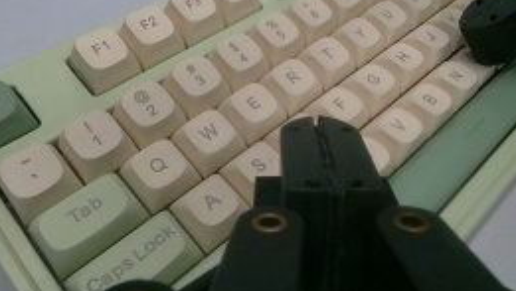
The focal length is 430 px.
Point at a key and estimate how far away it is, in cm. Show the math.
Pixel: (36, 181)
Edge pixels: (16, 152), (53, 204)
Span in pixels = √((53 − 16)² + (204 − 152)²) = 64 px
True span ≈ 1.8 cm
Depth = focal length × true span ÷ span in pixels = 430 × 1.8 ÷ 64 = 12.1 cm
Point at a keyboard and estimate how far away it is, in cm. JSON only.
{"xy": [103, 149], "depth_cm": 12.5}
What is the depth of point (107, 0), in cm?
21.3
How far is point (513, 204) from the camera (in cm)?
16.7
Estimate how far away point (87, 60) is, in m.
0.139
